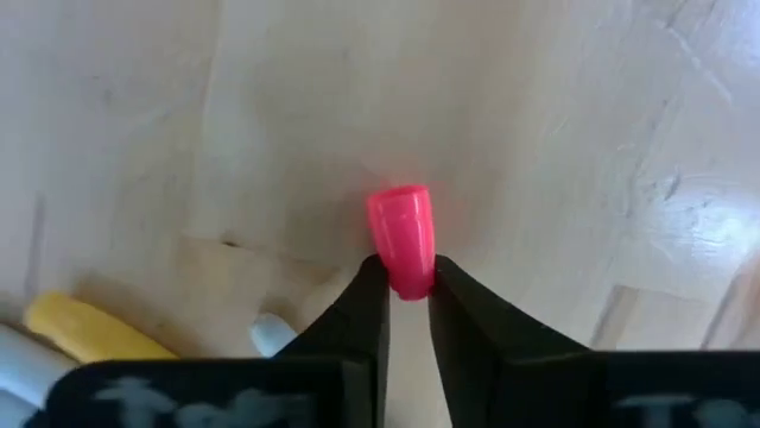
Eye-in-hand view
* **the small pink cap near x=399, y=207 overall length:** 3.0 centimetres
